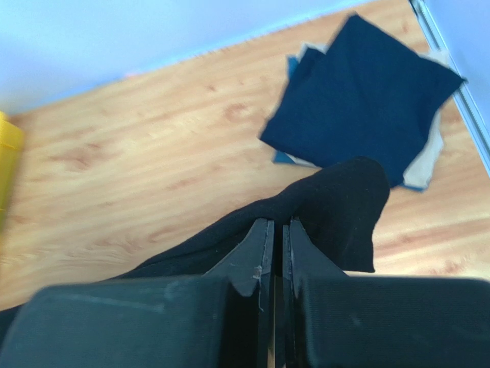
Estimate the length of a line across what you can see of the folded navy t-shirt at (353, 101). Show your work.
Physical size ~ 24.1 cm
Endpoints: (288, 78), (440, 133)
Apparent size = sqrt((440 - 288)**2 + (133 - 78)**2) = 162 px
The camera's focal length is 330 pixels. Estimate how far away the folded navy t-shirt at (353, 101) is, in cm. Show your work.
Distance from the camera = focal length * physical size / apparent size = 330 * 24.1 / 162 = 49.1 cm
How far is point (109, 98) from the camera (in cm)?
66.5
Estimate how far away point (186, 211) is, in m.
0.562
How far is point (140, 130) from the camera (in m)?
0.628
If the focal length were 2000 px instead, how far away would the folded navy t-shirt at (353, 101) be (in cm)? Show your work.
Distance from the camera = focal length * physical size / apparent size = 2000 * 24.1 / 162 = 297.5 cm
